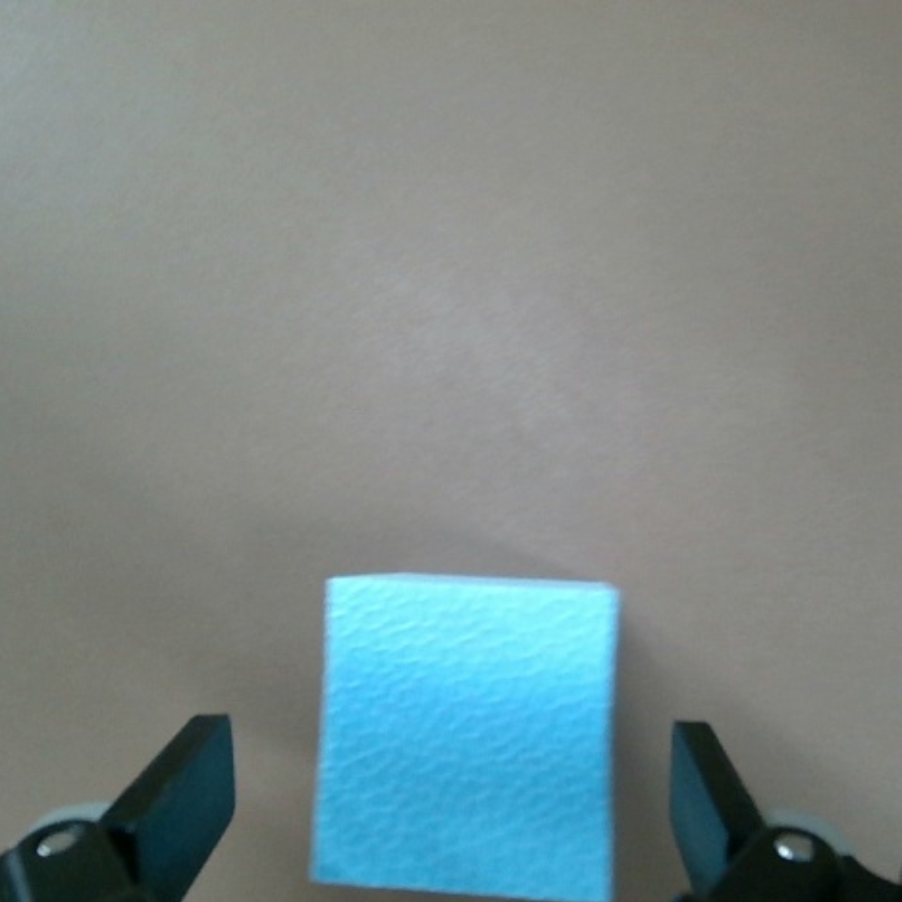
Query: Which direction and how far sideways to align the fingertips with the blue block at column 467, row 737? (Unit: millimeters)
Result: right: 3
